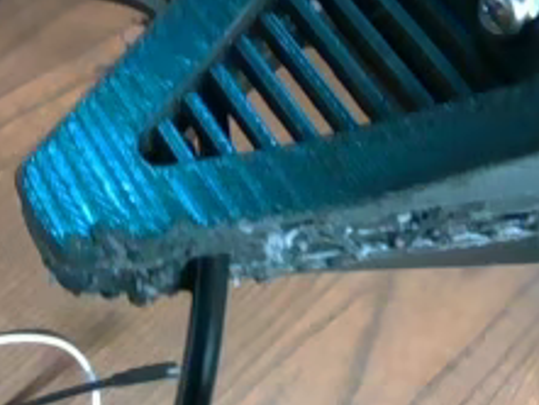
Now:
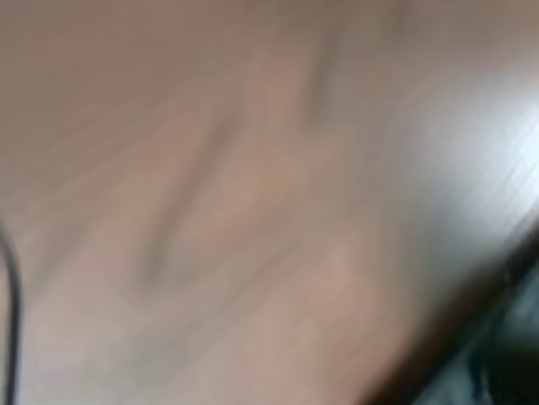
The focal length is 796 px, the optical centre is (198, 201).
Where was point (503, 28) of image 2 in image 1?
out of view
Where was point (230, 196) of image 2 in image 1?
[401, 357]
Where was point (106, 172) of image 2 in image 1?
[274, 359]
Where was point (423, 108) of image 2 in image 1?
out of view
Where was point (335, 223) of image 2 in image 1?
[517, 361]
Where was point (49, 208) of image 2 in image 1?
out of view
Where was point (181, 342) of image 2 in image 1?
out of view
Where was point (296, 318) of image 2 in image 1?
out of view
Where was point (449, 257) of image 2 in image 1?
out of view
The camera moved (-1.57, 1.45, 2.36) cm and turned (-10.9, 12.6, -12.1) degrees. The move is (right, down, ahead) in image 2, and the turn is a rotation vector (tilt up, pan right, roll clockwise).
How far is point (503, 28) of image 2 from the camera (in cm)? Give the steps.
Same point in image 1: out of view, so can't triangulate
Depth ≈ 55.9 cm
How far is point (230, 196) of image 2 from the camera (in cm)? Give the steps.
Same point in image 1: (401, 357)
Lens distortion: small
Corrected for the turn = (401, 357) rotated by (10.9, -12.6, 12.1) degrees = (201, 221)
Disparity in x = 201 - 230 = -29 px
Pixels from centre = 201 - 198 = 3 px
Depth = (focal length · move right - pixels from centre · move ahead) / disparity = (796 · (-1.57) - 3 · 2.36) / (-29) = (-1249.72 - 7.08) / (-29) = -1256.8 / (-29) = 43.3 cm
